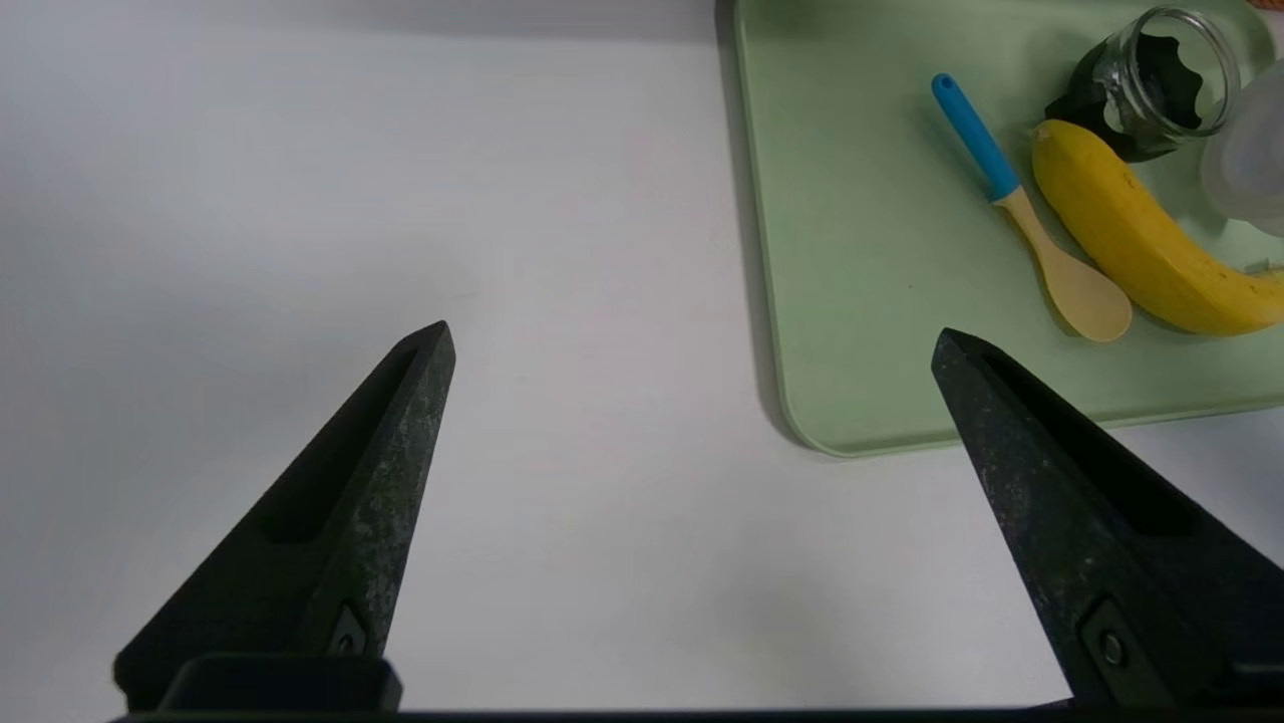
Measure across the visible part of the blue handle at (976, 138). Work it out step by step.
Real size: about 7.5 cm
Endpoints: (941, 74), (1007, 194)
Size in pixels = sqrt((1007 - 941)^2 + (194 - 74)^2) = 137 px
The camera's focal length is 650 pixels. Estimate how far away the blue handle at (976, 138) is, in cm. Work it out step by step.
Depth = focal length * real size / size in pixels = 650 * 7.5 / 137 = 35.6 cm
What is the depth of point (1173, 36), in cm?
36.5
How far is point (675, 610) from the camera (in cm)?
30.1
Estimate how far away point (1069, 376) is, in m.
0.36
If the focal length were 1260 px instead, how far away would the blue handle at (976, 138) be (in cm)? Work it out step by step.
Depth = focal length * real size / size in pixels = 1260 * 7.5 / 137 = 69.0 cm
